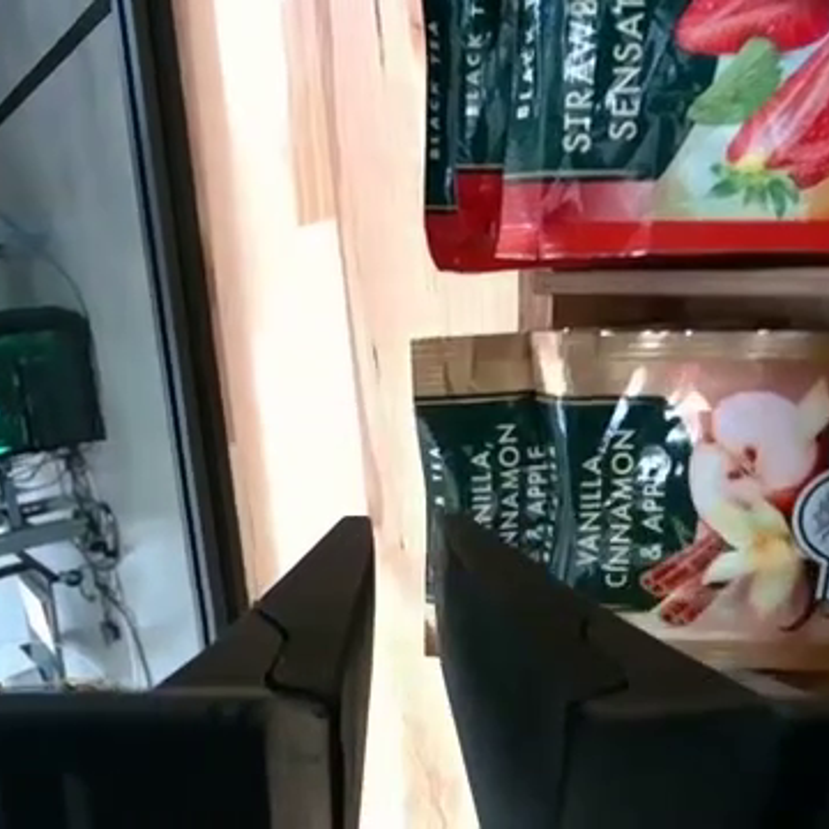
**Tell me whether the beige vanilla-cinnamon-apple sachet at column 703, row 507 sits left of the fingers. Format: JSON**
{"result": false}

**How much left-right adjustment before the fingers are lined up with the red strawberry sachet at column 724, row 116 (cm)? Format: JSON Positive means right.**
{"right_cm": 4.6}

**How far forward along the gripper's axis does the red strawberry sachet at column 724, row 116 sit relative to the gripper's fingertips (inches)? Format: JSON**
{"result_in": 0.8}

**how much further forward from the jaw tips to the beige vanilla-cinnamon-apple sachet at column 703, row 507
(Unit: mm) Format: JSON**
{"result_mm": 17}

